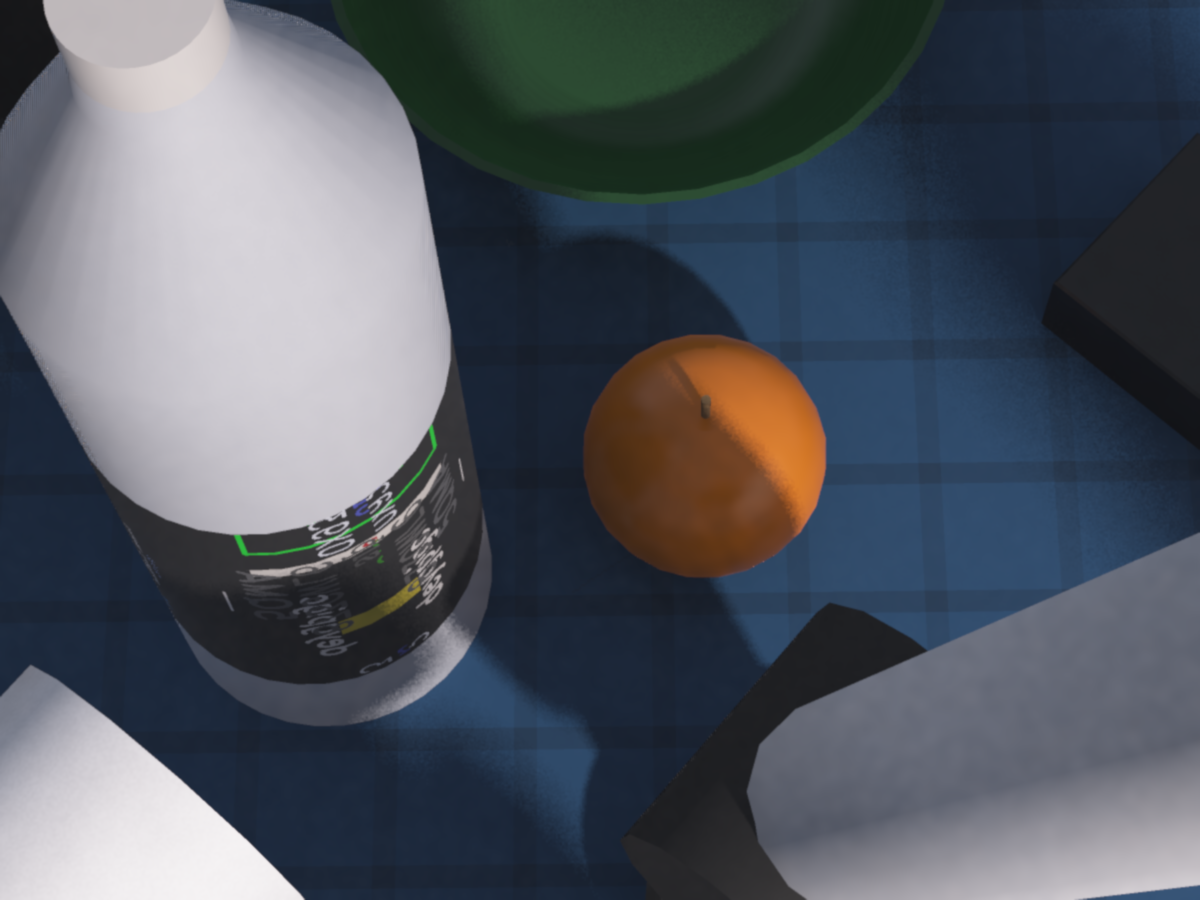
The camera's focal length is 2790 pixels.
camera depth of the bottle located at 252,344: 53.2 cm
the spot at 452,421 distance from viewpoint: 64.1 cm
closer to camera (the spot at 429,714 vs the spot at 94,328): The spot at 94,328
